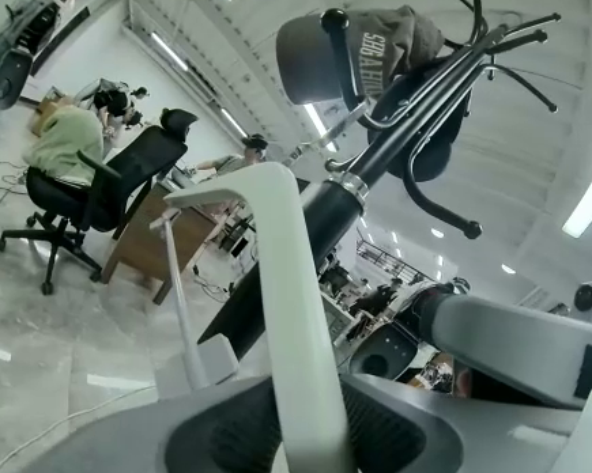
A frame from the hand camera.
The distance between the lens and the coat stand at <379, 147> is 0.20 m.
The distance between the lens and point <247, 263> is 3.93 m.
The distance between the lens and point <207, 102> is 4.55 m.
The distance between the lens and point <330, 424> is 0.06 m.
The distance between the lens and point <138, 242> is 1.13 m.
